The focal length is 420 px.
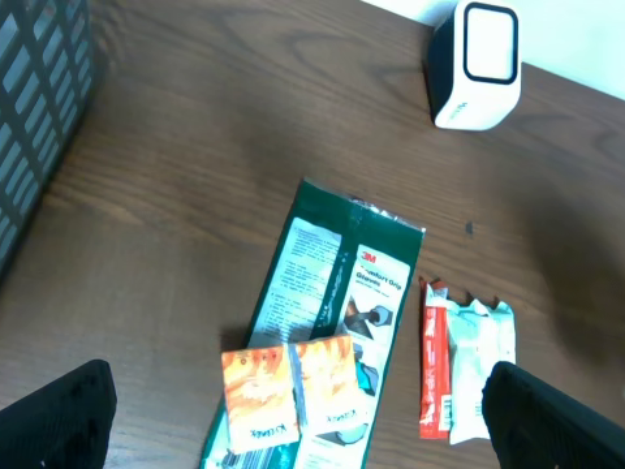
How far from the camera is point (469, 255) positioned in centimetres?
47.2

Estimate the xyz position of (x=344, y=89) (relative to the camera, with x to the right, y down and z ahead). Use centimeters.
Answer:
(3.6, -16.6, 48.6)

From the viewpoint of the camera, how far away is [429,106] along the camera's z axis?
516mm

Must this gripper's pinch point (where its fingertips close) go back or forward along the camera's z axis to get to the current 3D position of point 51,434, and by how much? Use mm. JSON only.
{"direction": "back", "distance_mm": 25}

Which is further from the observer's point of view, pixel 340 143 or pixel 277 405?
pixel 340 143

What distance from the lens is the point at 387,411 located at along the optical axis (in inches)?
15.58

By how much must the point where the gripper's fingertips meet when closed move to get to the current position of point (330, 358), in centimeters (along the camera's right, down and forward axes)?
(1.9, 6.9, 25.6)

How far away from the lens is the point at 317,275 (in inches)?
15.89

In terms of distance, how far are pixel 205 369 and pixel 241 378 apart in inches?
1.79

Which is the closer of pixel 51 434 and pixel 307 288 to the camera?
pixel 51 434

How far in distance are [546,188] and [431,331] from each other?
0.26 m

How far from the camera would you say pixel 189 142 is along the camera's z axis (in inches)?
16.25

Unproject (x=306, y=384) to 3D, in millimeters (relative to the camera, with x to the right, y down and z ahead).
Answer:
(-5, 122, 342)

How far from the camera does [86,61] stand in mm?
336

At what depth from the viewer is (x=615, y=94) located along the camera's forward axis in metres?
0.62

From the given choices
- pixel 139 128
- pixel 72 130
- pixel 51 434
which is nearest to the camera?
pixel 51 434

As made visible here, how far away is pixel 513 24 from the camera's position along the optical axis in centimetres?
47.4

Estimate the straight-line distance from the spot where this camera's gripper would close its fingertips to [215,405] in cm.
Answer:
29.1

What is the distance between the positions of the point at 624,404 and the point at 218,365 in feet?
1.47

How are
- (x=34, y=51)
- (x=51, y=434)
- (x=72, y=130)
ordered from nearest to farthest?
(x=51, y=434)
(x=34, y=51)
(x=72, y=130)

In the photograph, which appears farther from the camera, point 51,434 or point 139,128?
point 139,128

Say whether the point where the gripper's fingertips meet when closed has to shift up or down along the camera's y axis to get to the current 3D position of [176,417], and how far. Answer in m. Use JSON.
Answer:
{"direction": "down", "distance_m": 0.117}

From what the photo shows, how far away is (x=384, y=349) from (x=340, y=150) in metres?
0.21

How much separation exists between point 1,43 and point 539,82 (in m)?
0.61

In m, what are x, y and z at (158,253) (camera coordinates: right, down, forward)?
(-0.139, 0.017, 0.375)

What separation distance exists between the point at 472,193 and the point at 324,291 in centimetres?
22.3

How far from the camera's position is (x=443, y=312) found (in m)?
0.42
